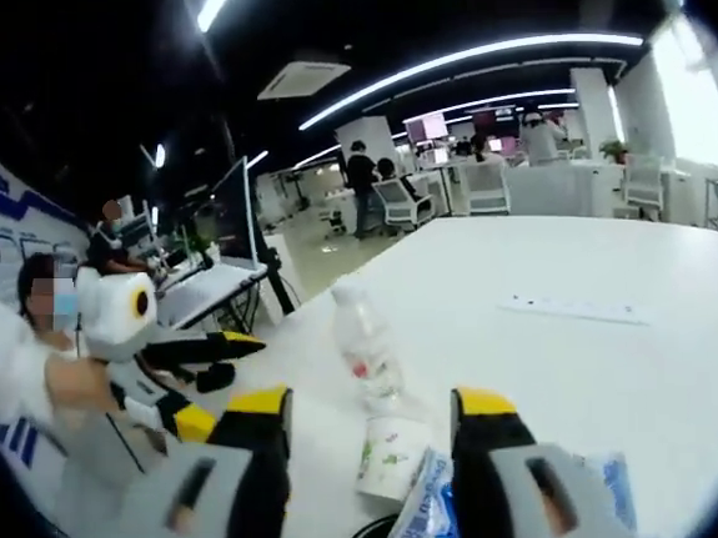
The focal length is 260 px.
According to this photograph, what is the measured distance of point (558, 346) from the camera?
0.924 ft

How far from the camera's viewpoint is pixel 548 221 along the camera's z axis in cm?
71.7

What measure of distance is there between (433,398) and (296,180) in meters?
5.488

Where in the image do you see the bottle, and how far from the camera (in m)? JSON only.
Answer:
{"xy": [368, 347], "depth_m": 0.261}

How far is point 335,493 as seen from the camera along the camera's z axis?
0.655 ft

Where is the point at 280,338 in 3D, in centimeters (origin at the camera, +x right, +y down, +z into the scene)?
(-17.4, 15.3, 54.4)

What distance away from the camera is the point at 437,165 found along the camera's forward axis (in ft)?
10.716

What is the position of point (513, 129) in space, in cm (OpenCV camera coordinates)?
(183.6, -170.4, 241.1)

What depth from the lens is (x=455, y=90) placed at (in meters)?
4.307

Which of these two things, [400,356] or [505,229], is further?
[505,229]

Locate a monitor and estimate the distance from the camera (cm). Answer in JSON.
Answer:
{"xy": [235, 210], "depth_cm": 55.7}

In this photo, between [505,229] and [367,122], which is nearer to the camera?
[505,229]

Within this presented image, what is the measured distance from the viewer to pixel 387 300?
1.874 feet

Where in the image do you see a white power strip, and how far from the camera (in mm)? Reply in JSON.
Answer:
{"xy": [568, 310], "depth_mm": 333}

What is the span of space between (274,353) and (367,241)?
143.00 inches

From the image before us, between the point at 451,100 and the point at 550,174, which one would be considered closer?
the point at 550,174

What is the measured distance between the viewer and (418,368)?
35.1cm

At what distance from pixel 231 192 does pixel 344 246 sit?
3.591 m

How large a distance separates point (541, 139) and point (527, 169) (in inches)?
55.78

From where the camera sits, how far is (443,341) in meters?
0.389
